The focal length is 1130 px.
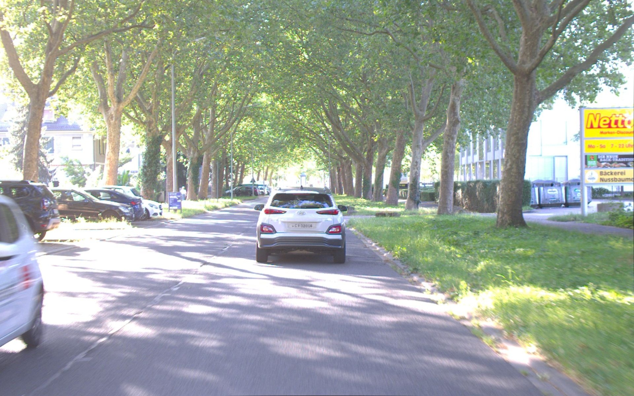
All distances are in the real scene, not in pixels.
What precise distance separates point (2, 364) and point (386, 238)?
2344 cm

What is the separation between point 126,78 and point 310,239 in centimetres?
3718

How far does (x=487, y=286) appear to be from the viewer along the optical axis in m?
16.6

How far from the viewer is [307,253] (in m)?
22.7

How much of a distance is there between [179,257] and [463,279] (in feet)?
29.4

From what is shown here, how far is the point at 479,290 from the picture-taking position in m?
16.2

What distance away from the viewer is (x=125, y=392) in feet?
27.6

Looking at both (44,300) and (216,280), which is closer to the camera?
(44,300)

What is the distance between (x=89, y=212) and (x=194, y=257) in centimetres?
1901

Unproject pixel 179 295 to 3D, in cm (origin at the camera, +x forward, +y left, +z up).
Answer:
(1590, 191, -142)

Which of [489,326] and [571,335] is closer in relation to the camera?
[571,335]

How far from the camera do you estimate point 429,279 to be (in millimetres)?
19135

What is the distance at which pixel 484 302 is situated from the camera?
48.1 feet

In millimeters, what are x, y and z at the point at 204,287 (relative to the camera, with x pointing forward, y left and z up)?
(17176, 1677, -1418)

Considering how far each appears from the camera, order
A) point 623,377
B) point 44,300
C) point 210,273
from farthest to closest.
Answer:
point 210,273, point 44,300, point 623,377

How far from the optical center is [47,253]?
10.6 meters

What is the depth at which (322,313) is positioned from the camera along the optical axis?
13.7 m

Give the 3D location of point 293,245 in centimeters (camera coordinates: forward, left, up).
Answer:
(2177, 42, -98)

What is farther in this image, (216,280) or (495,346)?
(216,280)

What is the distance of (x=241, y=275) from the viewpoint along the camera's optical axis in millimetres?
19572

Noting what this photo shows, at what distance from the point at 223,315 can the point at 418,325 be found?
2.40 meters

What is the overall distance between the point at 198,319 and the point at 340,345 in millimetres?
2640

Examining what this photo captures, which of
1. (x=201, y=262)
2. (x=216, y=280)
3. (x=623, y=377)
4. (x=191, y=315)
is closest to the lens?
(x=623, y=377)
